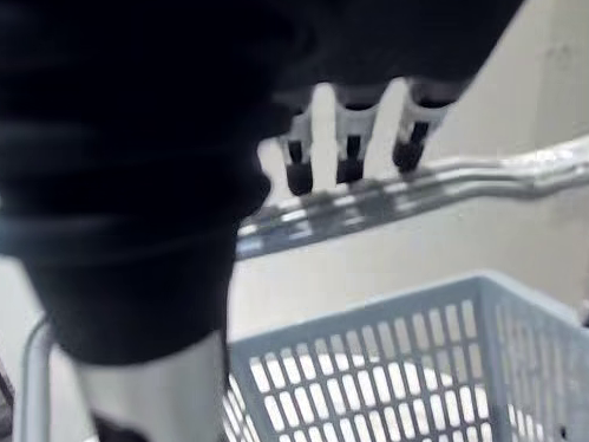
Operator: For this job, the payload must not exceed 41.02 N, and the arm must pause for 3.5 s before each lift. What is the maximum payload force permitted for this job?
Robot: 41.02 N
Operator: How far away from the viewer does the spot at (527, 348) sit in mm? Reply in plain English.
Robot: It's roughly 224 mm from the lens.
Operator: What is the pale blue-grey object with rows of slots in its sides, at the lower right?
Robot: It is a plastic basket.
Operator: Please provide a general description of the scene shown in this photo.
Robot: A large dark shape, which appears to be part of a robot, fills the upper left, with grey and black finger-like parts near a shiny metal bar. Below the bar is a pale blue-grey plastic basket with slotted sides. The background is plain and light in colour.
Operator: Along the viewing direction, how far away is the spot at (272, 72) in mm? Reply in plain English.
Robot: Looks like 61 mm.
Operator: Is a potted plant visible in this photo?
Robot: No, none is visible.
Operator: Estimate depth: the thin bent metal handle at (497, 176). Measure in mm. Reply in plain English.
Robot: Depth: 126 mm.
